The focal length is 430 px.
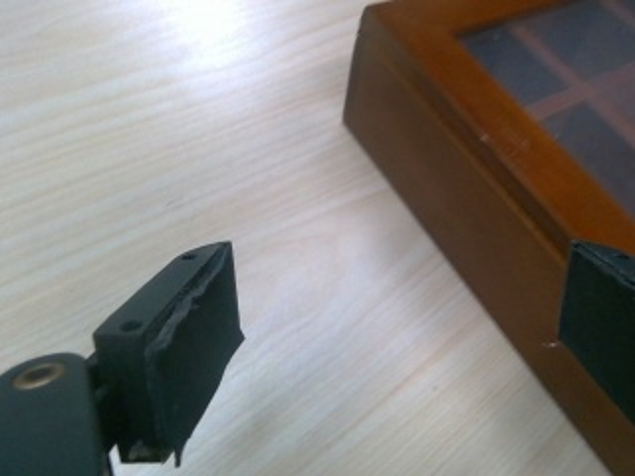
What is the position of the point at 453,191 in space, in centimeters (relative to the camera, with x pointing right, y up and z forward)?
(5.3, 1.8, 16.3)

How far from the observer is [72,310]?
16.1 centimetres

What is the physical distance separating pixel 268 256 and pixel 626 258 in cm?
12.6

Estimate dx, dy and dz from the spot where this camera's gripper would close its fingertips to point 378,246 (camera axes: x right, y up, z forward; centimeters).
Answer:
(0.6, 0.4, 7.0)

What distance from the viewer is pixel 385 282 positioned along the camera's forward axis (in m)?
0.174

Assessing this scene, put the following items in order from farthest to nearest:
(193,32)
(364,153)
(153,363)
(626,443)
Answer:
(193,32) > (364,153) > (626,443) > (153,363)

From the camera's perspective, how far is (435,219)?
178 millimetres

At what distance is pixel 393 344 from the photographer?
6.37 inches

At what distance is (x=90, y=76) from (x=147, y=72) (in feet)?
0.084

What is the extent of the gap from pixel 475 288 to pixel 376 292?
4.1cm

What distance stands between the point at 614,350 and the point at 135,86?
220 mm

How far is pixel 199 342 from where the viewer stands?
0.077 meters

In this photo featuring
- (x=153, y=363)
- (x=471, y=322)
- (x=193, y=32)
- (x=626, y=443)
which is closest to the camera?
(x=153, y=363)

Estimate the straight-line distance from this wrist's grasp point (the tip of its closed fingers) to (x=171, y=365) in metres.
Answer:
0.062

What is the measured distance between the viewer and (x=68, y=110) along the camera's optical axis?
0.204m

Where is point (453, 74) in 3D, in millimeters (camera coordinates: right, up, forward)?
(51, 61, 156)

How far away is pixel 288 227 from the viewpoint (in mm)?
183

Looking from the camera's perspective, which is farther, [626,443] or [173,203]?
[173,203]

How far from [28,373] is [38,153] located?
15.8 cm

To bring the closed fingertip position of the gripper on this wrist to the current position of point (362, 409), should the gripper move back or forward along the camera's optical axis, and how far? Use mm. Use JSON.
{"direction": "forward", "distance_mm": 38}

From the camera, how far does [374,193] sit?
7.67 inches

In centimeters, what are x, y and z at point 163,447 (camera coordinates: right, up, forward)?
(-2.3, -3.2, 6.8)

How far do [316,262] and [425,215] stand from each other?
5.1 centimetres

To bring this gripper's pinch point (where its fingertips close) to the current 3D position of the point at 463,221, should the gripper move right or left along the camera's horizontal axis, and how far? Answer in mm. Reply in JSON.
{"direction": "right", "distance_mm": 37}

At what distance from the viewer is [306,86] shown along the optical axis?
225 millimetres
